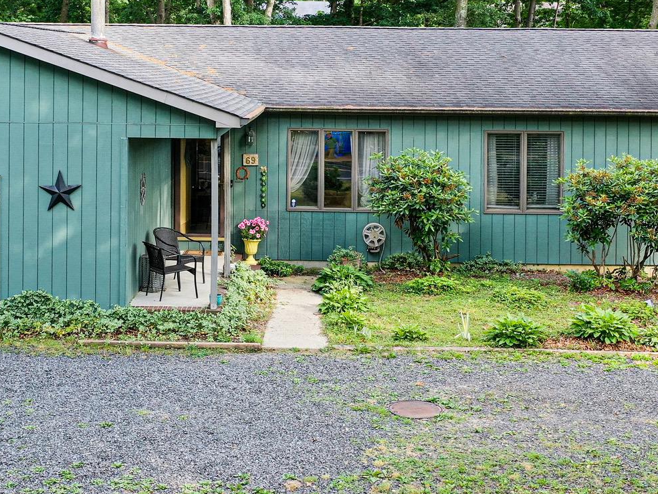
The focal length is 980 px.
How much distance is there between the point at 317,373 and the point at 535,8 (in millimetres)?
28876

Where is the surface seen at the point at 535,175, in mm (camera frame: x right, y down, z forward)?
(3249, -1133, 15692)

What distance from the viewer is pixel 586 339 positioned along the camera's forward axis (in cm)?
1089

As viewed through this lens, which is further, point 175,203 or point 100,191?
point 175,203

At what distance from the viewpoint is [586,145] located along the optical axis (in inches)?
613

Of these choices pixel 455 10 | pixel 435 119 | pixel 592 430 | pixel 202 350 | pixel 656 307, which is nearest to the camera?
pixel 592 430

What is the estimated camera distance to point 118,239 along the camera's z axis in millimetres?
11177

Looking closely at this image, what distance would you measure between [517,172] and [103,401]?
921cm

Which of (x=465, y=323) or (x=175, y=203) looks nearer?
(x=465, y=323)

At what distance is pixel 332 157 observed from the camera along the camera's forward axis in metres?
15.7

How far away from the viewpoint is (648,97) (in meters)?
15.6

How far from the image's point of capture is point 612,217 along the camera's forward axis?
13.7 metres

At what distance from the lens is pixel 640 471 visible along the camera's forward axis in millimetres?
6793

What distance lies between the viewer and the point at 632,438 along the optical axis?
7.56m

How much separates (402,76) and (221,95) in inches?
168

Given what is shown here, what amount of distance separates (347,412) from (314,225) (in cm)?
782

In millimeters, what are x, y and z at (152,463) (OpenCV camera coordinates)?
(-1241, 1522, 6784)

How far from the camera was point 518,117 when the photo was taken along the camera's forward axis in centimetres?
1545

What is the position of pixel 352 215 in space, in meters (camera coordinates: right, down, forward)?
(0.36, -0.50, 15.67)

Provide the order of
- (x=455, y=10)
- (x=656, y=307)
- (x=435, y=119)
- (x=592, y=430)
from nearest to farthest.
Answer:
(x=592, y=430) → (x=656, y=307) → (x=435, y=119) → (x=455, y=10)

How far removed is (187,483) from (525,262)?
33.2 feet

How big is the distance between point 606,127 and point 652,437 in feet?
29.0

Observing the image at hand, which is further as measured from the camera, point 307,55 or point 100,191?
point 307,55
